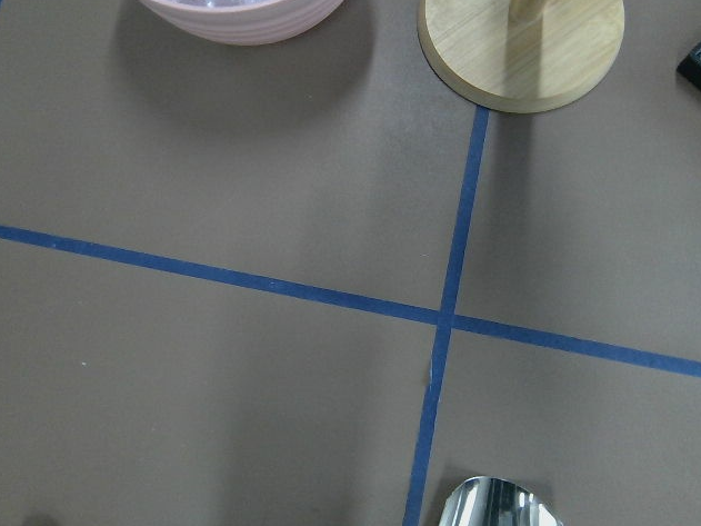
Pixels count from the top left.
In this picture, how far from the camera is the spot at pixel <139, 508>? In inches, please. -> approximately 13.6 inches
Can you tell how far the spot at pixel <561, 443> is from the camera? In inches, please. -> approximately 13.3 inches
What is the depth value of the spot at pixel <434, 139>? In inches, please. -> approximately 14.9 inches
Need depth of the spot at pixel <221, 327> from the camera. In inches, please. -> approximately 14.3 inches
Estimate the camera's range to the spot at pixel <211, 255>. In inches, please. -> approximately 14.6 inches
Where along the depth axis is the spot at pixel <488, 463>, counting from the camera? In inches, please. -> approximately 13.3 inches
